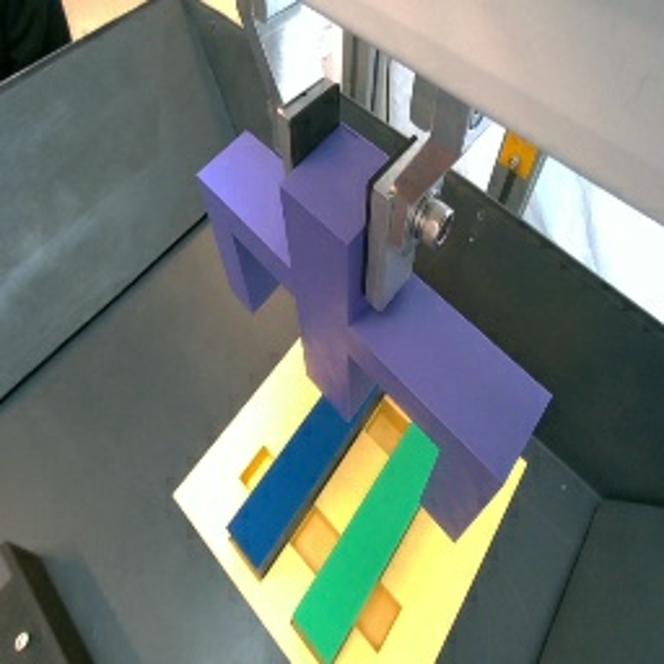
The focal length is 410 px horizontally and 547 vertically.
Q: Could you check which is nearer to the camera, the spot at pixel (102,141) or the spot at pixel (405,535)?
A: the spot at pixel (405,535)
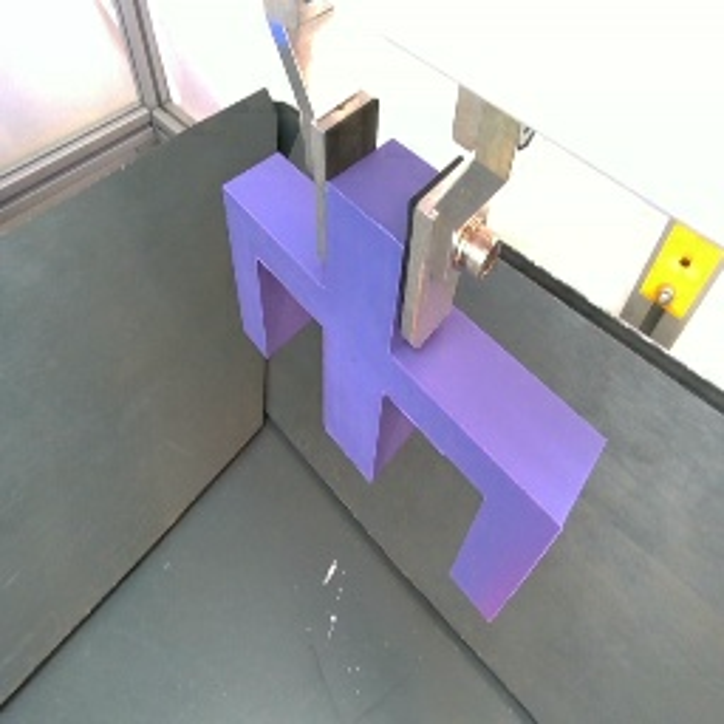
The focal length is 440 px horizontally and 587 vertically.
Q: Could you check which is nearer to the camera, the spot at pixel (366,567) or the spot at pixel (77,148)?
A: the spot at pixel (366,567)
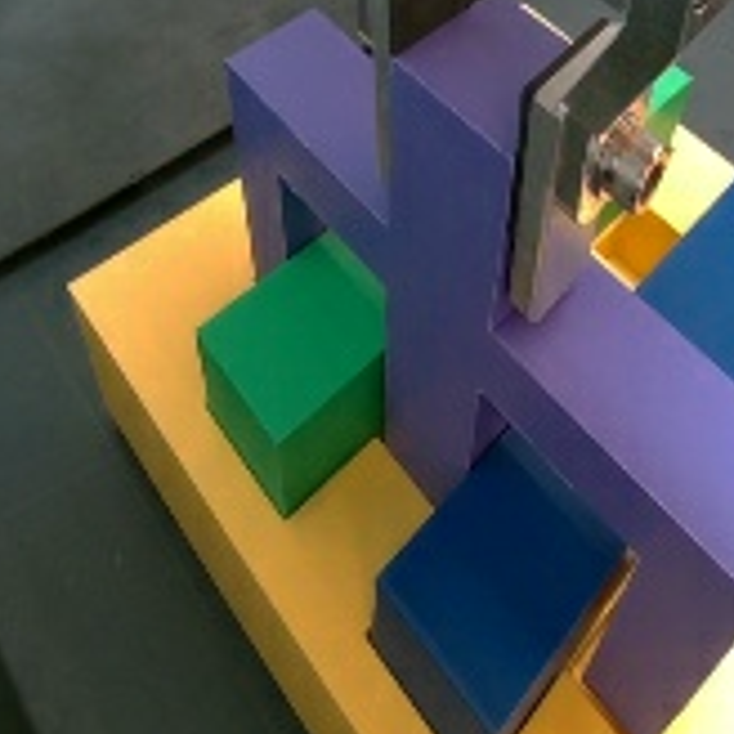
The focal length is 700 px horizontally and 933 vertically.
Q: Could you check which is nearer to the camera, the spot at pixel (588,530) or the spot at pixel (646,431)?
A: the spot at pixel (646,431)
